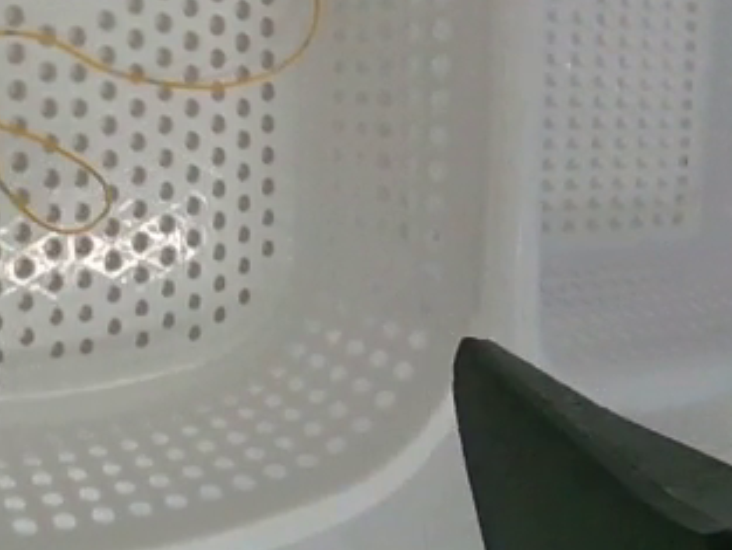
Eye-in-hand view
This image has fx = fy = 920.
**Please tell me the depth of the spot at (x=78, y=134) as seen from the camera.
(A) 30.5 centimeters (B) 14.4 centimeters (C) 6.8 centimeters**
A

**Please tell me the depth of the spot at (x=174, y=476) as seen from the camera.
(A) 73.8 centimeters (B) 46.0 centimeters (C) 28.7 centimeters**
C

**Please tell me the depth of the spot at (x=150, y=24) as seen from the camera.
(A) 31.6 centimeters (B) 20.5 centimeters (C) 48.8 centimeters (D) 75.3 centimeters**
A

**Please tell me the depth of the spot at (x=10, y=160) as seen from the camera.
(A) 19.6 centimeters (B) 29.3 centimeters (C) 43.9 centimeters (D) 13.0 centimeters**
B

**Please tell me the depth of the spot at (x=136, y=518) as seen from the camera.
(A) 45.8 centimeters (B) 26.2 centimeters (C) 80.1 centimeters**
B

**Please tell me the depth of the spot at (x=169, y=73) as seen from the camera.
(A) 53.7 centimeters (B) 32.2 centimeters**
B

